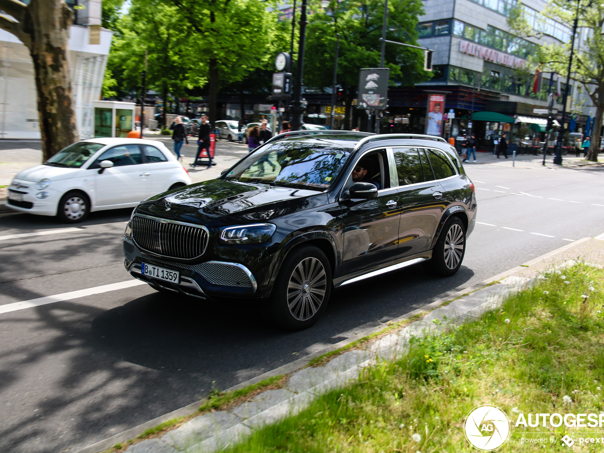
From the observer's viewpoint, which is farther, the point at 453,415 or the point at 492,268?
the point at 492,268

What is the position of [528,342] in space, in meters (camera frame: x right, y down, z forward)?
(1.93, 0.99, 4.71)

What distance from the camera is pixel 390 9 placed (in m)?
41.3

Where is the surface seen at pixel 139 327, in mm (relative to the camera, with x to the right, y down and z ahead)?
(-1510, 938, 5075)

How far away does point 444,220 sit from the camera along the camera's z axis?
23.3ft

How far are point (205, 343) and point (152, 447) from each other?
184cm

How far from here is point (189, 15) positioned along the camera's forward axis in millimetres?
31125

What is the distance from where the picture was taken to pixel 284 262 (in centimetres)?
489

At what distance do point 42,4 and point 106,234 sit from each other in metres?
5.52

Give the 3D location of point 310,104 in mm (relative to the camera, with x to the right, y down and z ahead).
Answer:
(892, -13626, 61453)

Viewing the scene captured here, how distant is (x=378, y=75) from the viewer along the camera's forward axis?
2789 centimetres

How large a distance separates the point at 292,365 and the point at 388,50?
4138 cm

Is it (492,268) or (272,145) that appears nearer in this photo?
(272,145)

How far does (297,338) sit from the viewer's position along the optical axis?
507cm

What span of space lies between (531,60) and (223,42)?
26.9 m

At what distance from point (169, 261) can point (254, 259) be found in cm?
85

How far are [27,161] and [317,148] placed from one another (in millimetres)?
15219

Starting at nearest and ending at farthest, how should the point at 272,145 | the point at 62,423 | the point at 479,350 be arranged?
the point at 62,423
the point at 479,350
the point at 272,145

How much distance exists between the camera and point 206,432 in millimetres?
3165

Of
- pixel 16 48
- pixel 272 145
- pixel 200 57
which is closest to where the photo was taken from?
pixel 272 145

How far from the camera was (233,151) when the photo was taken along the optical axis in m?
29.9

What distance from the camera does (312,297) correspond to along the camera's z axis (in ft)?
17.2

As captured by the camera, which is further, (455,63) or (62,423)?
(455,63)
